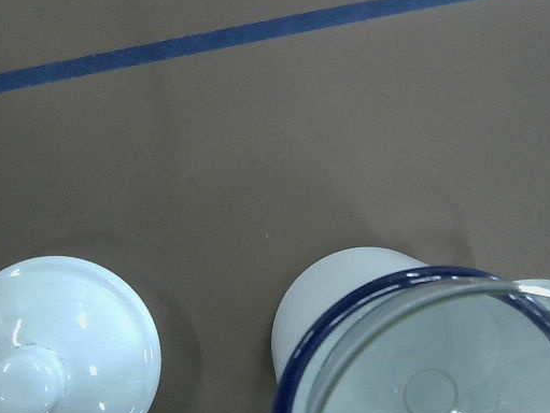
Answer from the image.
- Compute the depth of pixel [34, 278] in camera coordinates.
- 0.252 meters
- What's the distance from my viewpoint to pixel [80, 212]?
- 0.264 meters
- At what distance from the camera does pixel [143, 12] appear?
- 0.259 meters
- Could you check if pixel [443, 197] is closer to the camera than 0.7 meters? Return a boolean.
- True
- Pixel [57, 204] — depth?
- 0.264 meters
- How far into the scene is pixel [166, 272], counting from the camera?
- 0.266 meters
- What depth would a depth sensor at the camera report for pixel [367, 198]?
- 0.265 meters
